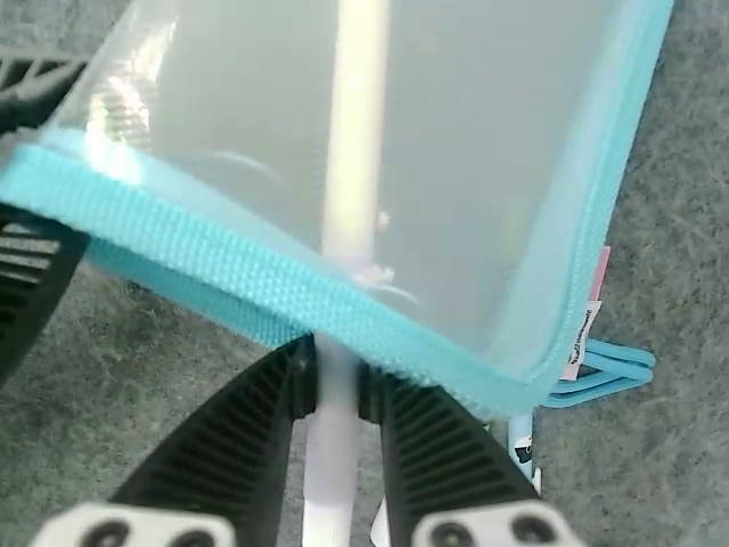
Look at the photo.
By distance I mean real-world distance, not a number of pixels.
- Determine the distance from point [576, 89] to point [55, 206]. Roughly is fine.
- Around 7 inches
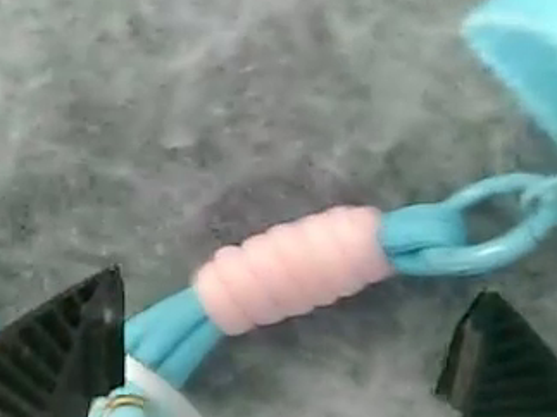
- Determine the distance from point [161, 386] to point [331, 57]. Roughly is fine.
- Around 3 inches
